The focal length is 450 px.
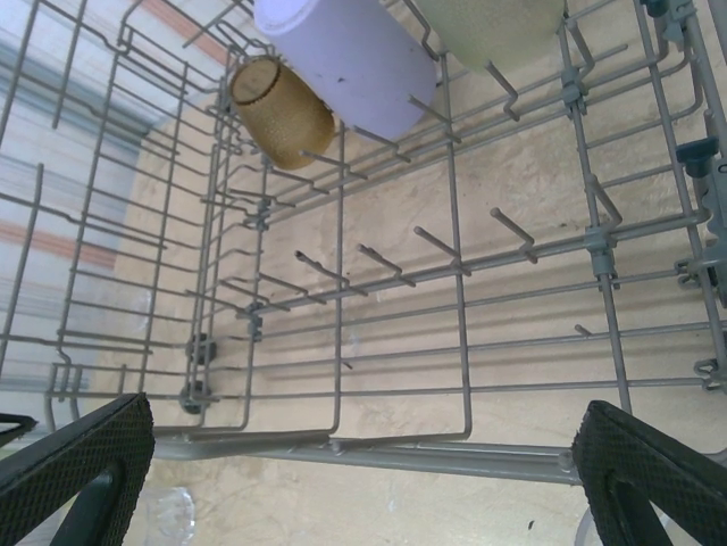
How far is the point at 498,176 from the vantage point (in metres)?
0.345

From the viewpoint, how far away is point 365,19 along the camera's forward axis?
284 mm

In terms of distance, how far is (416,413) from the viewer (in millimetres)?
337

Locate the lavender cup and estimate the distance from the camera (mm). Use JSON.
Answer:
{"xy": [353, 63], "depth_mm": 295}

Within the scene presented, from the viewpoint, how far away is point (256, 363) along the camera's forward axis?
1.527 ft

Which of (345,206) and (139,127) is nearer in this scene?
(345,206)

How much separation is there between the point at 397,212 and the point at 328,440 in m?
0.233

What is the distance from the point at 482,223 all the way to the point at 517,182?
39 millimetres

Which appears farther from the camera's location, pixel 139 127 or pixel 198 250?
pixel 139 127

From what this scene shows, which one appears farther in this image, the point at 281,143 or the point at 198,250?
the point at 198,250

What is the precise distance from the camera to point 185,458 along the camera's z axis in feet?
0.538

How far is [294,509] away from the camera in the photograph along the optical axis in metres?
0.386

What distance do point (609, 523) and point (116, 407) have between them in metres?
0.093

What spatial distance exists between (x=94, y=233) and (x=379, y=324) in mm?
651

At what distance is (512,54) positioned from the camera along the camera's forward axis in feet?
1.005

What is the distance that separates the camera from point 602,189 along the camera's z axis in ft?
0.929

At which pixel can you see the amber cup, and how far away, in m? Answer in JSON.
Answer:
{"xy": [282, 112], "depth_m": 0.366}

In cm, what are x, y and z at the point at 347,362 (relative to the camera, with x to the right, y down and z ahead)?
(-1.2, 7.9, 38.7)

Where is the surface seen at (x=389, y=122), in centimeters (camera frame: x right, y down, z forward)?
(2.2, -11.4, 34.6)

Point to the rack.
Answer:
[454,341]
